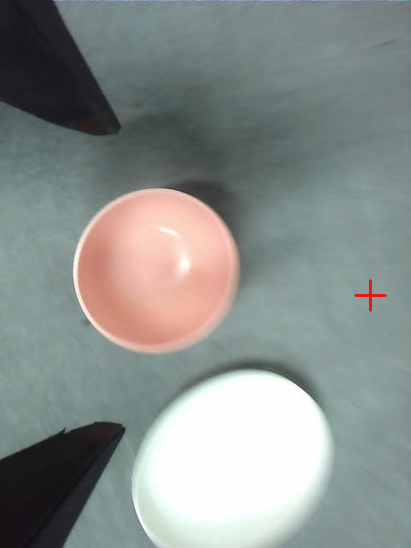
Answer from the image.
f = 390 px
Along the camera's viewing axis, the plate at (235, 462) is 40.1 cm out.
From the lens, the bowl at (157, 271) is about 34.3 cm away.
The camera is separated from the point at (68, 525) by 8.7 cm.
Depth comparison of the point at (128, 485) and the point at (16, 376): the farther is the point at (128, 485).
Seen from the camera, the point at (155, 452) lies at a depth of 36.9 cm.
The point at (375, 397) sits 45.5 cm from the camera.
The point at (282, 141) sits 35.9 cm from the camera.
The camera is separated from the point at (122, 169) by 32.2 cm.
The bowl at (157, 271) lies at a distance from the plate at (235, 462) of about 21.7 cm.
